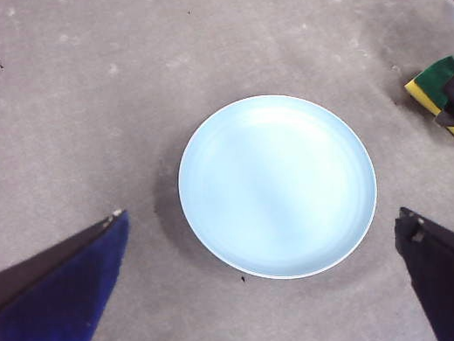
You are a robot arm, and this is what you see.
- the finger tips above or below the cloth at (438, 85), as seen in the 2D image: Below
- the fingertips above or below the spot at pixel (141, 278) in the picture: Above
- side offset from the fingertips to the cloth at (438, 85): Right: 20.6 centimetres
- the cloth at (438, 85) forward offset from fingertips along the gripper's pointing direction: 35.9 centimetres
